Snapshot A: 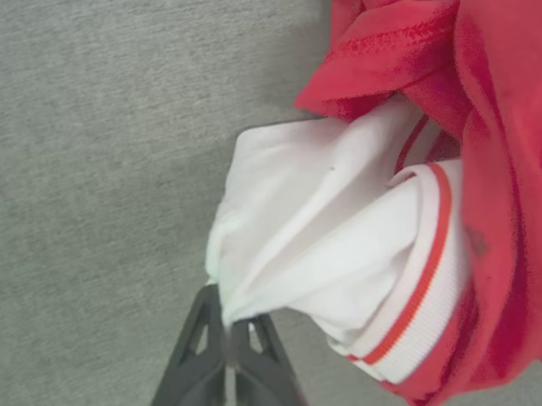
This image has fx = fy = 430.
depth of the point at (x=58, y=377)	0.15 meters
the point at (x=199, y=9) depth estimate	0.17 meters
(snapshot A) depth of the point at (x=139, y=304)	0.16 meters
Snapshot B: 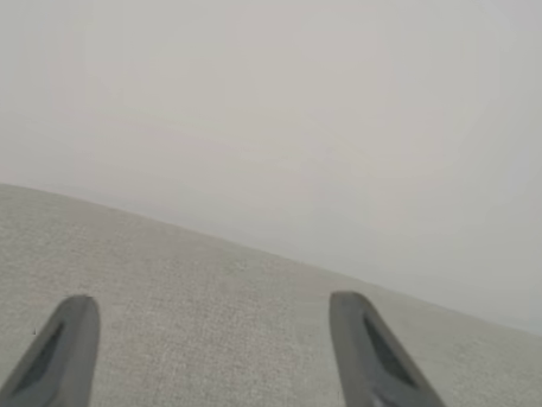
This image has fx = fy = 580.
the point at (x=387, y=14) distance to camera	0.57 meters
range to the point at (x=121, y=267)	0.38 meters
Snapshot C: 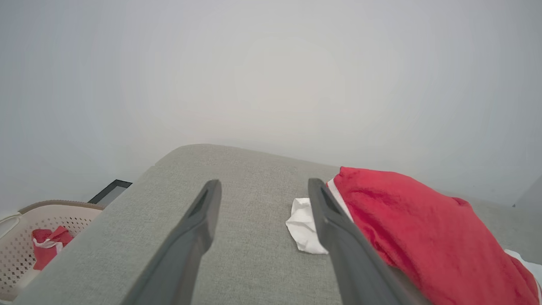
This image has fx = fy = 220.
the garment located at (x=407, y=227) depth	0.27 meters
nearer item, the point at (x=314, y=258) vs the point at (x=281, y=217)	the point at (x=314, y=258)
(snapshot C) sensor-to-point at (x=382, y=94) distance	0.55 meters
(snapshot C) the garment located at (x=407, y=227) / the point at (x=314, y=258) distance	0.12 meters
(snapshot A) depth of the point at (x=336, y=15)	0.18 meters
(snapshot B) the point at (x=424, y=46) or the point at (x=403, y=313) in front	the point at (x=403, y=313)
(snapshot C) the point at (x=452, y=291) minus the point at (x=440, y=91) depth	-0.31 meters
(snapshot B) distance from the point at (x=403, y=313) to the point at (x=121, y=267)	0.20 meters
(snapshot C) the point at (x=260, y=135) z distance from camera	0.63 meters
